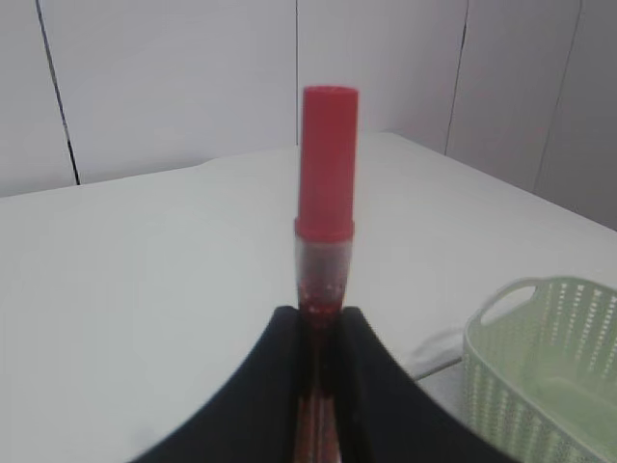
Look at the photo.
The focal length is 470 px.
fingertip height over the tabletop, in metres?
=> Approximately 0.215 m.
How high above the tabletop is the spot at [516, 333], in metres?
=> Approximately 0.052 m.
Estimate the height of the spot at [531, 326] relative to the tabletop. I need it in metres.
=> Approximately 0.052 m.
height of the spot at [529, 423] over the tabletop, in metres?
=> Approximately 0.076 m.
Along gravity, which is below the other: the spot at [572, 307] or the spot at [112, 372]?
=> The spot at [112, 372].
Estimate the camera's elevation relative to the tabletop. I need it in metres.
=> Approximately 0.301 m.
